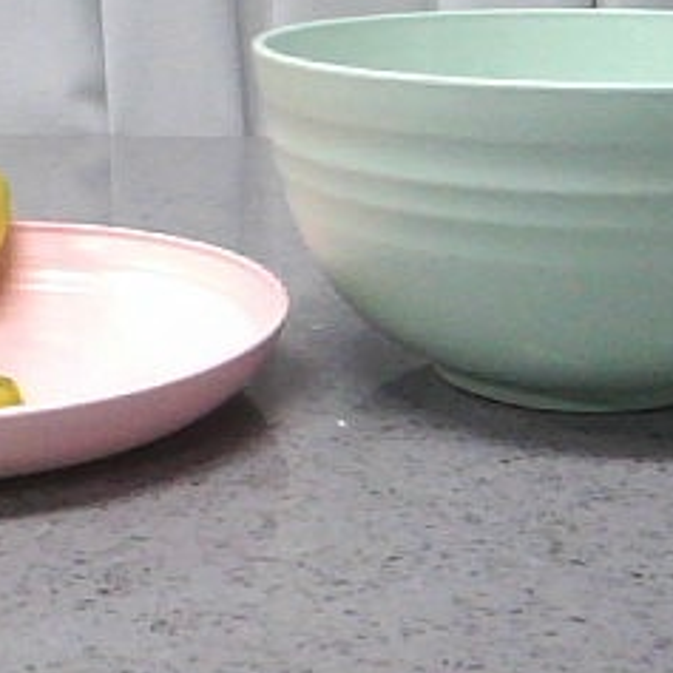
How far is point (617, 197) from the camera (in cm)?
32.1
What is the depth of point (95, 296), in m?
0.48
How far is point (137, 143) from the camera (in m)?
0.84
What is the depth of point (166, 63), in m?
0.82
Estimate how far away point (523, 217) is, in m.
0.33
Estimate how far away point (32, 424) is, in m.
0.32
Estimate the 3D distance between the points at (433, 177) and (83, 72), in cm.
54.7
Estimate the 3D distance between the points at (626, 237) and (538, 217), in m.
0.02
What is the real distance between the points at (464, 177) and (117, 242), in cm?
18.6
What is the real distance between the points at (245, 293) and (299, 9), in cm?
42.3
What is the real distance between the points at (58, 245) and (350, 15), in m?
0.40
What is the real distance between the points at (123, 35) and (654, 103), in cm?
56.4
